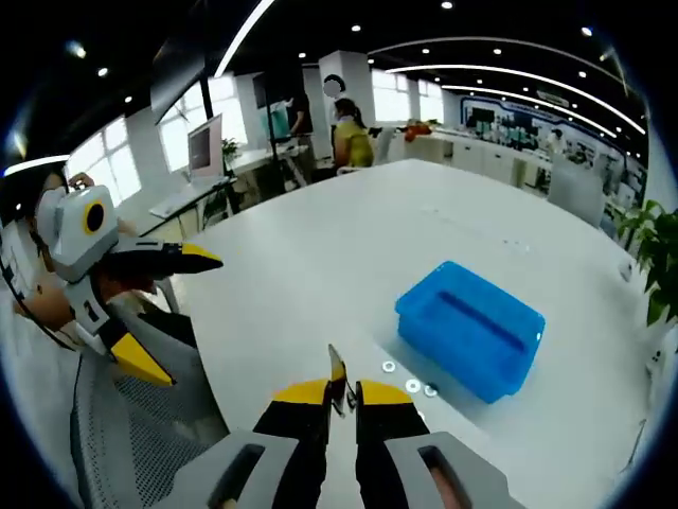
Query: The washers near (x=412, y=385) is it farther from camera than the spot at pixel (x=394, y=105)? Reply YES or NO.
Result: NO
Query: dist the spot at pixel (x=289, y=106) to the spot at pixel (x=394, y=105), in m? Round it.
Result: 3.89 m
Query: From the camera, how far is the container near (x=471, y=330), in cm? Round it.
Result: 26 cm
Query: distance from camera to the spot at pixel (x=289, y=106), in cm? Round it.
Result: 190 cm
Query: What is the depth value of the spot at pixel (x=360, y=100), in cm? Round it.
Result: 337 cm
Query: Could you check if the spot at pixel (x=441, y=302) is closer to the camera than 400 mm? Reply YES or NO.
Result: YES
